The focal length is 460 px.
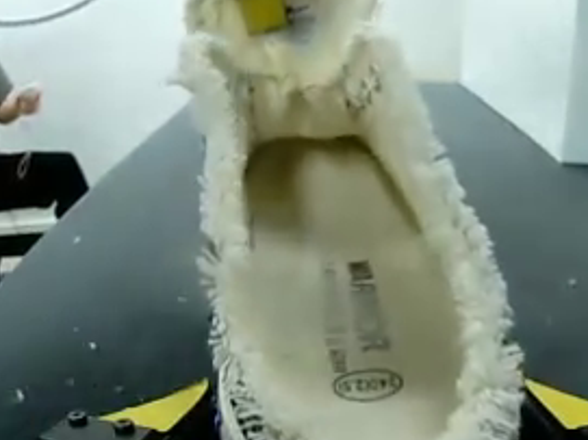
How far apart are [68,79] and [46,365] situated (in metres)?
1.67

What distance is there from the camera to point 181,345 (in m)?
0.16

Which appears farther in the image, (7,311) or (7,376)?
(7,311)

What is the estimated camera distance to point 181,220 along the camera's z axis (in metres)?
0.26

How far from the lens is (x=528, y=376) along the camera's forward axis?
0.13 meters

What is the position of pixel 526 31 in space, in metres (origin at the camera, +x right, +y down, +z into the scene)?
(0.212, -0.183, 0.368)

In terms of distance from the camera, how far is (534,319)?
15.8 centimetres

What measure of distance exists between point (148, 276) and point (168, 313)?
0.03 meters

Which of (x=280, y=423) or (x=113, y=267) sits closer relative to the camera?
(x=280, y=423)

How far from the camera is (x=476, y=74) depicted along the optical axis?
55.5cm

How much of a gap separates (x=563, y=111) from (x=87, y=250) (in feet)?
1.13

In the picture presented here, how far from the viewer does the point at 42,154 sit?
125.7cm

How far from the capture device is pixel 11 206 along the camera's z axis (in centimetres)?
125.7

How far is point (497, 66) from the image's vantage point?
0.46 meters

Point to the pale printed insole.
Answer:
(359,293)

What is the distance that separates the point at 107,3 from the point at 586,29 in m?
1.56

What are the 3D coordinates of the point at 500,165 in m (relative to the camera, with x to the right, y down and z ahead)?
(0.151, -0.041, 0.314)

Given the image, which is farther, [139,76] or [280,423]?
[139,76]
